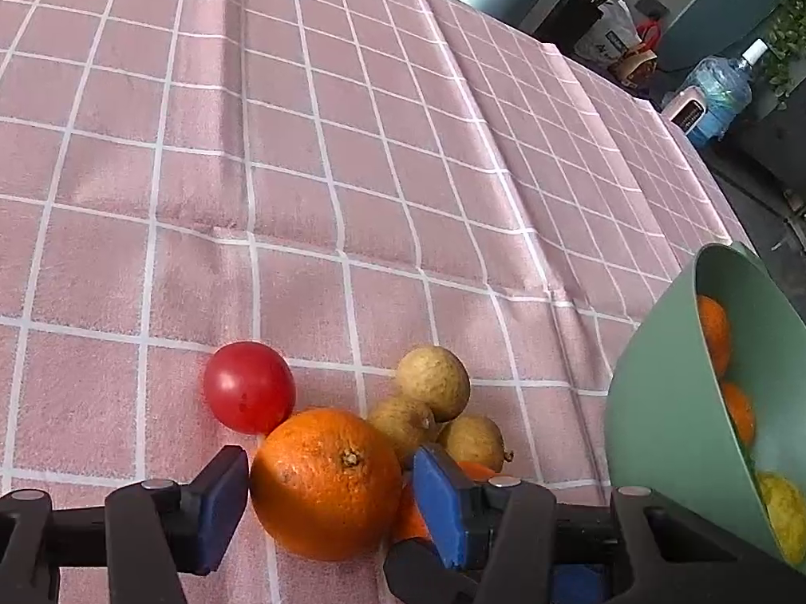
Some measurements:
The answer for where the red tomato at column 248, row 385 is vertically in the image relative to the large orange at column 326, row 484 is up.
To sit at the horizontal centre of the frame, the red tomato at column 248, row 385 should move right.
